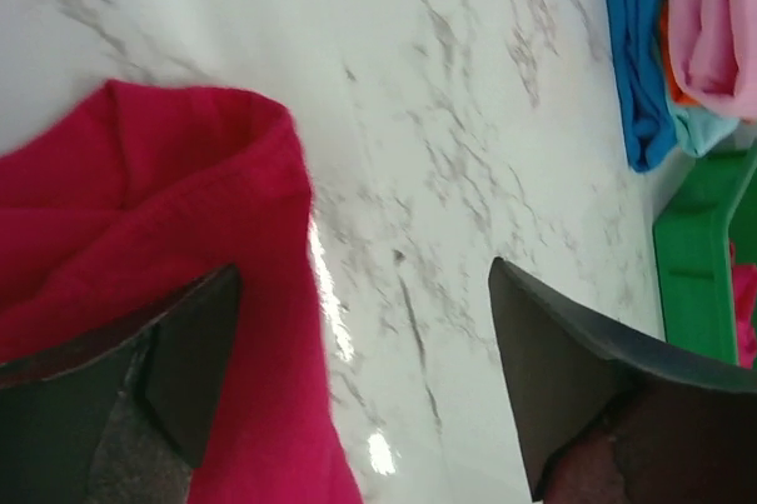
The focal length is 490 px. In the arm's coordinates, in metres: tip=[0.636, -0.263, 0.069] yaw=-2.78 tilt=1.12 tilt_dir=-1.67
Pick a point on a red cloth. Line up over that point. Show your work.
Red cloth: pixel (155, 188)
Spot straight below the gripper: (319, 268)
Gap right in the image ≈ -0.051 m
Gap up in the image ≈ 0.024 m
Image right, in the arm's axes = (cos(yaw), sin(yaw)) = (cos(-2.78), sin(-2.78)) = (-0.935, -0.354)
Image up, in the arm's axes = (-sin(yaw), cos(yaw)) = (0.354, -0.935)
Move = gap right · image right + gap up · image up = -0.051 · (-0.935, -0.354) + 0.024 · (0.354, -0.935) = (0.056, -0.004) m
Target = tip + move = (0.636, -0.263) + (0.056, -0.004) = (0.692, -0.267) m
Distance to move = √(0.056² + (-0.004)²) = 0.056 m
Already lined up (within 0.02 m)? 0.056 ≥ 0.02, so no
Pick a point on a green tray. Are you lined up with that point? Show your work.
Green tray: pixel (715, 210)
Spot straight below the gripper: (319, 268)
Gap right in the image ≈ 0.431 m
Gap up in the image ≈ 0.032 m
Image right, in the arm's axes = (cos(yaw), sin(yaw)) = (cos(-2.78), sin(-2.78)) = (-0.935, -0.354)
Image up, in the arm's axes = (-sin(yaw), cos(yaw)) = (0.354, -0.935)
Move = gap right · image right + gap up · image up = 0.431 · (-0.935, -0.354) + 0.032 · (0.354, -0.935) = (-0.392, -0.182) m
Target = tip + move = (0.636, -0.263) + (-0.392, -0.182) = (0.244, -0.445) m
Distance to move = √((-0.392)² + (-0.182)²) = 0.432 m
Lined up (within 0.02 m)? 0.432 ≥ 0.02, so no
